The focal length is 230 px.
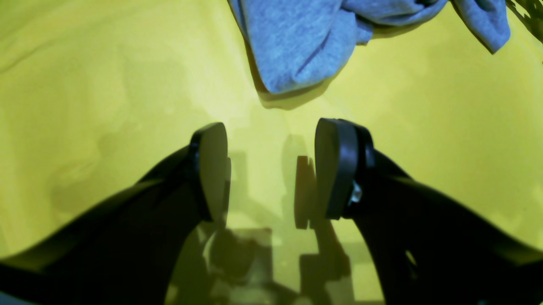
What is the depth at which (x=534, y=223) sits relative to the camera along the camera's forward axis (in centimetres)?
16.4

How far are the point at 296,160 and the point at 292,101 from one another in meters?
0.04

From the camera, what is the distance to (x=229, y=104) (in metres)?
0.16

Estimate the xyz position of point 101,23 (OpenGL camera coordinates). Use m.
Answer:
(-0.127, 0.097, -0.166)

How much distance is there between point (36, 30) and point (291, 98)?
0.19 metres

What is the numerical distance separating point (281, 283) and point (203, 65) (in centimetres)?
15.6

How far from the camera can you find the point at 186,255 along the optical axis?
5.67 inches

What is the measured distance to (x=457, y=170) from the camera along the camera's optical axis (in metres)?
0.17

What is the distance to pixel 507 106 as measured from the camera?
0.602 ft

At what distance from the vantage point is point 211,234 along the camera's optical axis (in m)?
0.15

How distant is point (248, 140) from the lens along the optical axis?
0.16m

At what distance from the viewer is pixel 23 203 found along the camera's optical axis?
13.6 cm

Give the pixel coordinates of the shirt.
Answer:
(306,46)

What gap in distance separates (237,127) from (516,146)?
216 millimetres

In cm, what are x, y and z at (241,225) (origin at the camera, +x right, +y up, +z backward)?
(-2.2, -4.6, -14.8)
